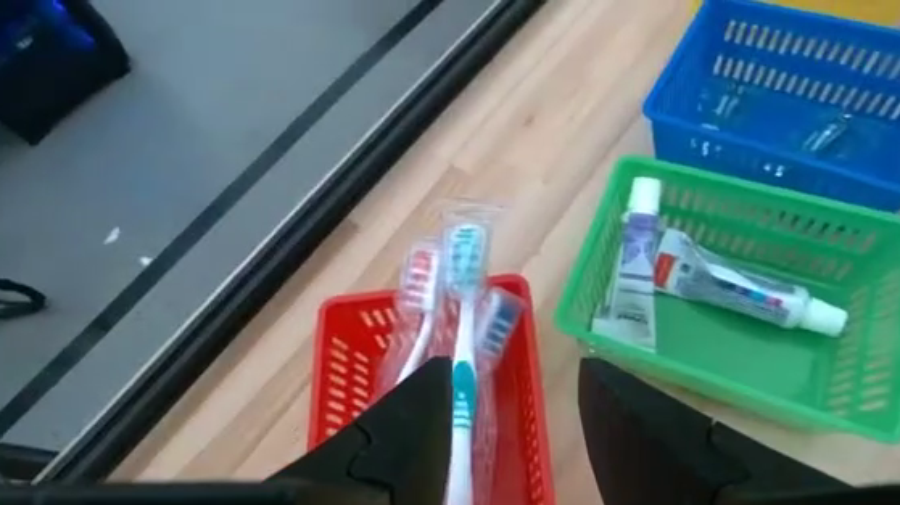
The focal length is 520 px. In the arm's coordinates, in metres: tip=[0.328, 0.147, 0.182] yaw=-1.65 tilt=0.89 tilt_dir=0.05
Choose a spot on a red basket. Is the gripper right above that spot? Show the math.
Red basket: pixel (517, 467)
Going straight down, the gripper lands at: (544, 496)
Gap right in the picture ≈ -0.015 m
Gap up in the picture ≈ 0.022 m
Picture right, in the arm's axes = (cos(yaw), sin(yaw)) = (cos(-1.65), sin(-1.65)) = (-0.079, -0.997)
Picture up, in the arm's axes = (-sin(yaw), cos(yaw)) = (0.997, -0.079)
Move = gap right * picture right + gap up * picture up = -0.015 * (-0.079, -0.997) + 0.022 * (0.997, -0.079) = (0.023, 0.013) m
New position = tip + move = (0.328, 0.147) + (0.023, 0.013) = (0.351, 0.160) m
Length of the move = sqrt(0.023^2 + 0.013^2) = 0.026 m
Lined up (within 0.02 m)? 0.026 >= 0.02, so no
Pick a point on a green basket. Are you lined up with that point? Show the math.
Green basket: pixel (757, 322)
Going straight down, the gripper lands at: (544, 496)
Gap right in the picture ≈ 0.124 m
Gap up in the picture ≈ 0.095 m
Picture right, in the arm's axes = (cos(yaw), sin(yaw)) = (cos(-1.65), sin(-1.65)) = (-0.079, -0.997)
Picture up, in the arm's axes = (-sin(yaw), cos(yaw)) = (0.997, -0.079)
Move = gap right * picture right + gap up * picture up = 0.124 * (-0.079, -0.997) + 0.095 * (0.997, -0.079) = (0.085, -0.131) m
New position = tip + move = (0.328, 0.147) + (0.085, -0.131) = (0.413, 0.016) m
Length of the move = sqrt(0.085^2 + (-0.131)^2) = 0.156 m
Lined up (within 0.02 m)? 0.156 >= 0.02, so no
